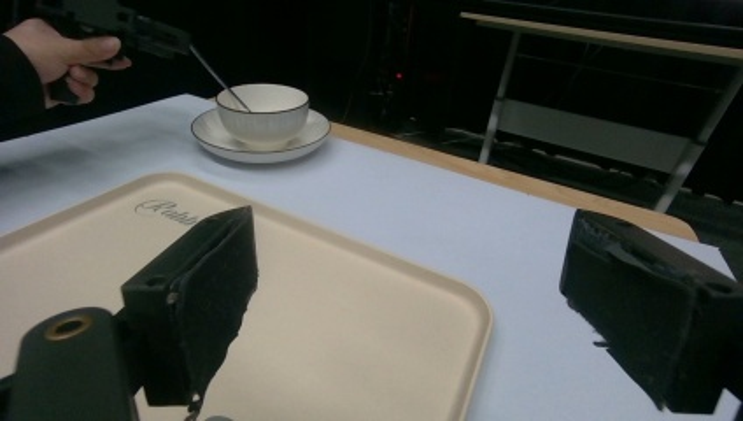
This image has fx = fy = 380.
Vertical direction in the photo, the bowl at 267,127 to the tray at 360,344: down.
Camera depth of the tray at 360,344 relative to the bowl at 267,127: closer.
